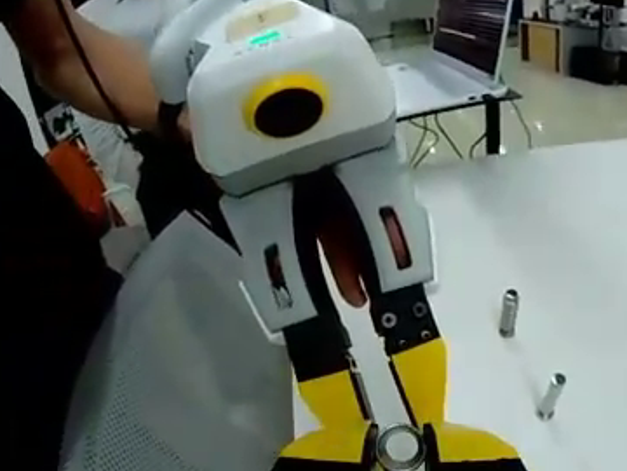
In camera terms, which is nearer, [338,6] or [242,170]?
[242,170]

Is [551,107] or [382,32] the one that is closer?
[551,107]

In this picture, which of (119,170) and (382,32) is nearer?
(119,170)

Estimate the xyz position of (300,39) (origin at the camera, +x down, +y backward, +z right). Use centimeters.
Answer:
(-5.7, -9.8, -0.6)

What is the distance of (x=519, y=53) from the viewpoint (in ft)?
14.42

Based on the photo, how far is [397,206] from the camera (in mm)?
143

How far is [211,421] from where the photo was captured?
12.26 inches

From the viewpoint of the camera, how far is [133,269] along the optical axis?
311mm

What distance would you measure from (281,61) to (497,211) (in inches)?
18.98

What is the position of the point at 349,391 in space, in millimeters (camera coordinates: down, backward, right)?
(57, -126, 11)

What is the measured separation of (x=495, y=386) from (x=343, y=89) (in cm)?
29.2

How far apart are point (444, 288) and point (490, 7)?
18.38 inches

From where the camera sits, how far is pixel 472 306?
1.201ft

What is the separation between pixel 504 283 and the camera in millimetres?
379

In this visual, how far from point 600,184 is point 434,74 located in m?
0.38

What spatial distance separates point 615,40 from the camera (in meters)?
3.16

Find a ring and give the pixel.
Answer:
(399, 447)

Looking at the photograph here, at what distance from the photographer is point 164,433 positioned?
0.26 metres
